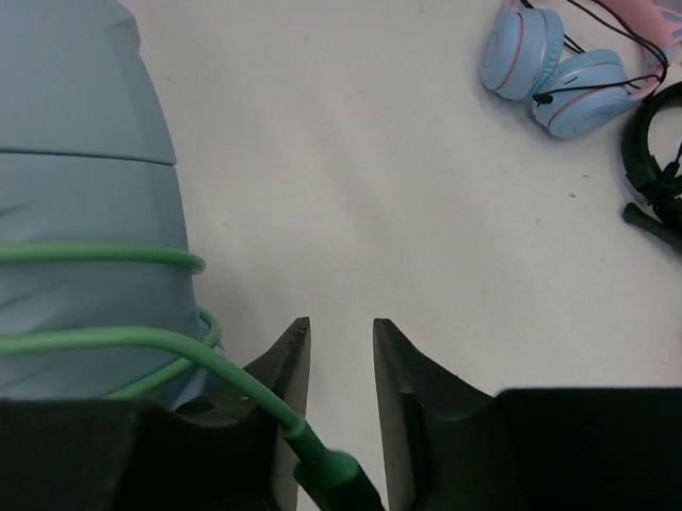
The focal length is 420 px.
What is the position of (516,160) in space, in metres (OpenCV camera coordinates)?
(0.173, -0.100, 0.425)

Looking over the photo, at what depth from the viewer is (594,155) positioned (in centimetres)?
42.7

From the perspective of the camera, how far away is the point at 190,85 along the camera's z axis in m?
0.437

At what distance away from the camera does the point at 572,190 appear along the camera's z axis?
16.52 inches

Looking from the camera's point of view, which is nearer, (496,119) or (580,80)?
(580,80)

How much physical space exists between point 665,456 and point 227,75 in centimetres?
48.3

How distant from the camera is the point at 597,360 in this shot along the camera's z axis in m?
0.386

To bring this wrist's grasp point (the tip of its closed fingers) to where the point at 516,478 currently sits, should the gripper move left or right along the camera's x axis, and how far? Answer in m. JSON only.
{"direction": "right", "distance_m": 0.016}

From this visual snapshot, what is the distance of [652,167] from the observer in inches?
14.95

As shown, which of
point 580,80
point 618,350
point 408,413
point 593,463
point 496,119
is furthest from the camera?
point 496,119

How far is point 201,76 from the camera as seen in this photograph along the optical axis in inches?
17.31

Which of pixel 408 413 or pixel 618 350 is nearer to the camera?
pixel 408 413

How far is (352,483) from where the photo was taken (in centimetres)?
9.5

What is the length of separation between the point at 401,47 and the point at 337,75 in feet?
0.253

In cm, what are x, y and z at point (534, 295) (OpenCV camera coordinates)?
(17.9, 3.5, 39.8)

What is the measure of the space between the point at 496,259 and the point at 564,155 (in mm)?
134

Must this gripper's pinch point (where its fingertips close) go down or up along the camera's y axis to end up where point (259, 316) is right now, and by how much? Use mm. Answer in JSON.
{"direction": "down", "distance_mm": 31}

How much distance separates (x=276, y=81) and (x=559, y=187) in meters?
0.312

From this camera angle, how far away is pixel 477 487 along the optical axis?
44mm

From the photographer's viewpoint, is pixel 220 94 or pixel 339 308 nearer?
pixel 339 308

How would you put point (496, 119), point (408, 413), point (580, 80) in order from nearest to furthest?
point (408, 413)
point (580, 80)
point (496, 119)

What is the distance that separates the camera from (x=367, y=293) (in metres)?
0.396

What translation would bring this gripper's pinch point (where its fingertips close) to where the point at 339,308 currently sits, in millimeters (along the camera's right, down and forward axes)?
(-4, 23, 244)

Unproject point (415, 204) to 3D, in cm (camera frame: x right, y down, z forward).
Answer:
(6.8, -5.3, 41.4)

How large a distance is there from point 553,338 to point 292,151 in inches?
12.21

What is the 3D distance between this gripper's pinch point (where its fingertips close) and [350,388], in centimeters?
24.8

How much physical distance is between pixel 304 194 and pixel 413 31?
221mm
